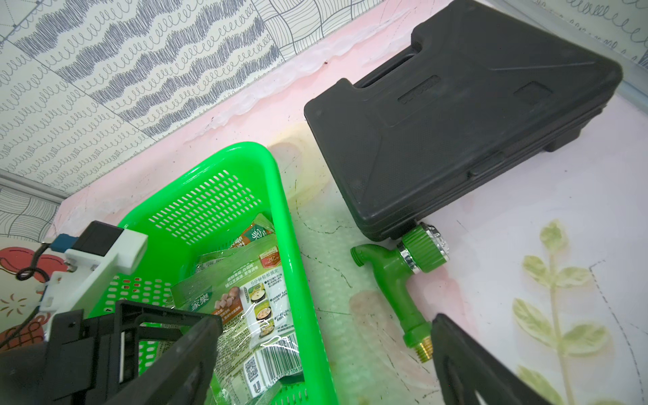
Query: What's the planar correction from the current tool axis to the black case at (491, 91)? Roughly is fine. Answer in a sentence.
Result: In the tool frame, pointing the fingers straight at the black case at (491, 91) calls for a shift of 0.15 metres right and 0.08 metres up.
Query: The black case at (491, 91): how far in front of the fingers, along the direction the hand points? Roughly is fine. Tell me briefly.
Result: Looks like 0.16 metres.
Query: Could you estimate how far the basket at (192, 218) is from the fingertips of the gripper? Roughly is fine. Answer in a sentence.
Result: The gap is 0.28 metres.
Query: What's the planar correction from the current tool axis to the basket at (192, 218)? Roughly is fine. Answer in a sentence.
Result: In the gripper frame, pointing the fingers straight at the basket at (192, 218) calls for a shift of 0.18 metres left and 0.08 metres down.
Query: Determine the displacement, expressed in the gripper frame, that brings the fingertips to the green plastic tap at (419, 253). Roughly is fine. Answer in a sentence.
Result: You'd move 0.08 metres right, 0.04 metres down and 0.09 metres forward.
